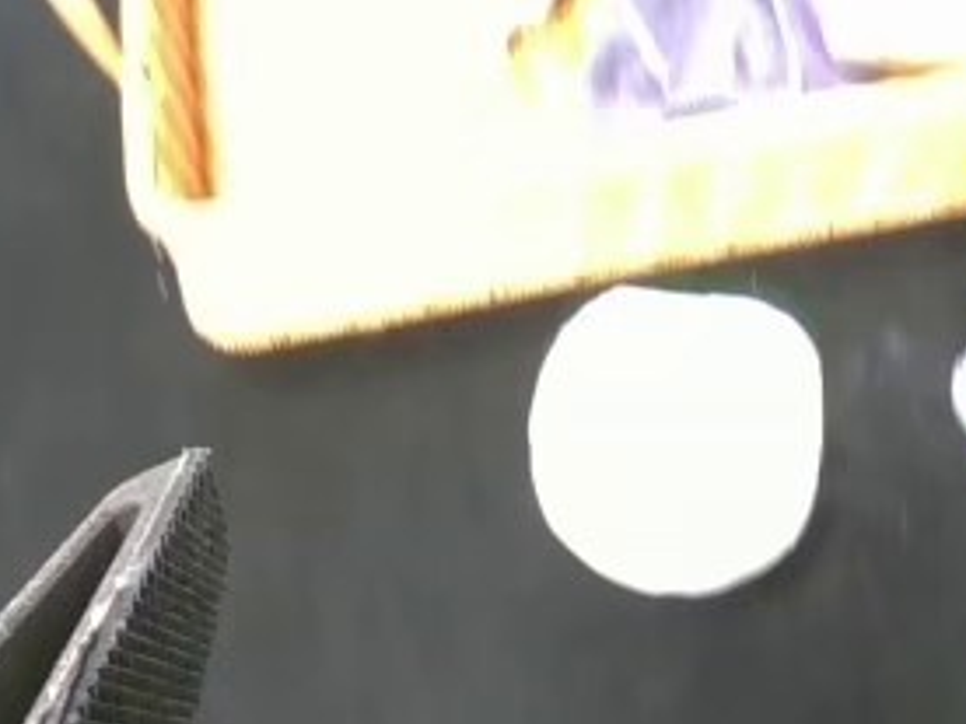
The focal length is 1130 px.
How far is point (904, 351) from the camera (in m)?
0.439
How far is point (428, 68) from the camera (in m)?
0.514
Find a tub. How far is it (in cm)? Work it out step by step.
Position in the image: (673, 438)
Edge pixels: (677, 292), (677, 596)
Size in the image = 596 − 292 = 304 px
Real size ≈ 10.9 cm
Depth = focal length × real size ÷ size in the image = 1130 × 10.9 ÷ 304 = 40.5 cm
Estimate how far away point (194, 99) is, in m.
0.501
